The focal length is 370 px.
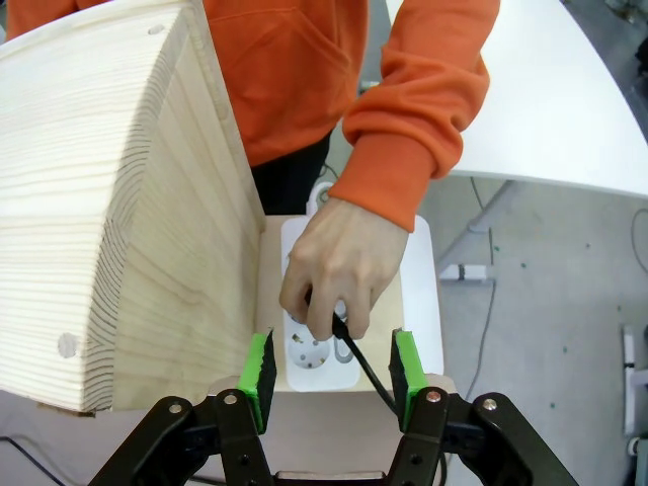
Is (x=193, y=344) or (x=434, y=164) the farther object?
(x=434, y=164)

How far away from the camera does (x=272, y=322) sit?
1.262 ft

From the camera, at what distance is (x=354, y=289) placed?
0.868ft

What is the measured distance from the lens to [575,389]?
1.22 metres

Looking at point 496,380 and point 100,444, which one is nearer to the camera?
point 100,444

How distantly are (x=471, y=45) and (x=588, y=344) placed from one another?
5.117 ft

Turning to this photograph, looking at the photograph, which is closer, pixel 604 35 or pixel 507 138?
pixel 507 138

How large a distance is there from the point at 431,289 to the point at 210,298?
0.25 metres

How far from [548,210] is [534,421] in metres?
0.95

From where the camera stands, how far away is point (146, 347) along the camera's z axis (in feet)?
0.45

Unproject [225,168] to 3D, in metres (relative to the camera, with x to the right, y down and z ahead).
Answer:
(-0.071, -0.060, 0.254)

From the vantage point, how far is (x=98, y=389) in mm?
95

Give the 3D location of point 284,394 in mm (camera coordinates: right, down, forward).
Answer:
(-46, 165, 401)

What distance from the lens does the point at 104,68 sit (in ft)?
0.42

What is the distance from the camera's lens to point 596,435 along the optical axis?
1.14 metres

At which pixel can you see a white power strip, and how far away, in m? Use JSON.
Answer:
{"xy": [322, 357], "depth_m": 0.333}

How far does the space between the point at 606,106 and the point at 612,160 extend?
176 mm

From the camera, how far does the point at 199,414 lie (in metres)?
0.10
